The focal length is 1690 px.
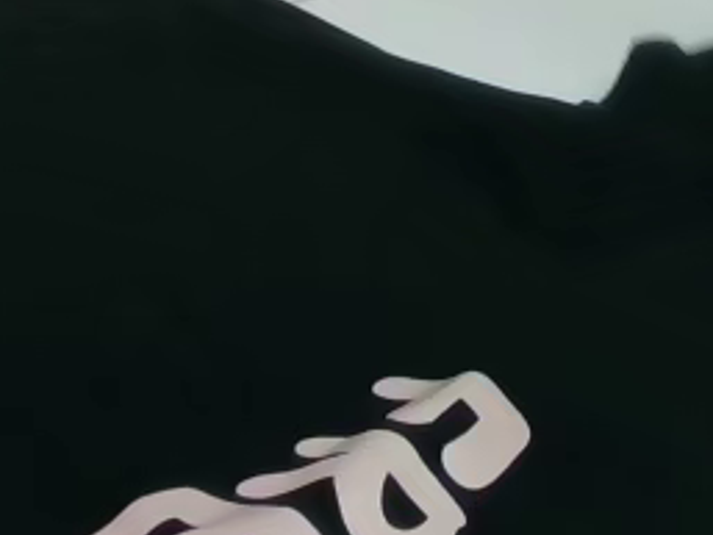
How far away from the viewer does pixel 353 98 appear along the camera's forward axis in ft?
1.798

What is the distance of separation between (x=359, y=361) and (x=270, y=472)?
0.053m

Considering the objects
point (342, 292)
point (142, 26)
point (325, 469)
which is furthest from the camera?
point (142, 26)

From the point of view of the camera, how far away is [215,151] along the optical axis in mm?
508

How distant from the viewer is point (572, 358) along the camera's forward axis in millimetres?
431

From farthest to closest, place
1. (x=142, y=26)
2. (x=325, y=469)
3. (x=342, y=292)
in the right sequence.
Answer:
1. (x=142, y=26)
2. (x=342, y=292)
3. (x=325, y=469)

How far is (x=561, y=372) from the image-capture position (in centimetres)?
42.5

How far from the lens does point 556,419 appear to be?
0.408 metres

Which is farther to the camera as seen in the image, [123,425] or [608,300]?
[608,300]

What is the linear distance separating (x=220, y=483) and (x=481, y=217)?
148 millimetres

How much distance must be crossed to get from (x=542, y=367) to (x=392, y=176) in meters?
0.104

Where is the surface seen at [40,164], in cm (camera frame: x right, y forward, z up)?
(-8.8, 48.7, 2.9)

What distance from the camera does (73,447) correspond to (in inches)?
14.96

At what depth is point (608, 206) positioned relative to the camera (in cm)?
49.5

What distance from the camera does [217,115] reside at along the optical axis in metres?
0.528

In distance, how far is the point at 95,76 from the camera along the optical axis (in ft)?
1.771

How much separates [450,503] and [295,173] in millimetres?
157

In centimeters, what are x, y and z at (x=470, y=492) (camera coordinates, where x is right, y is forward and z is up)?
(2.5, 37.9, -5.1)

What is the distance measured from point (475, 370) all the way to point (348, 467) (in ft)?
0.211

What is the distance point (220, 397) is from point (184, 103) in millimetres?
154

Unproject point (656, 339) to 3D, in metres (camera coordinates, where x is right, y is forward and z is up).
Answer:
(0.079, 0.442, -0.019)

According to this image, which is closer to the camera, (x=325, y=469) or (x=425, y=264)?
(x=325, y=469)

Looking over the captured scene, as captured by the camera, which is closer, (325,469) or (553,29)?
(325,469)
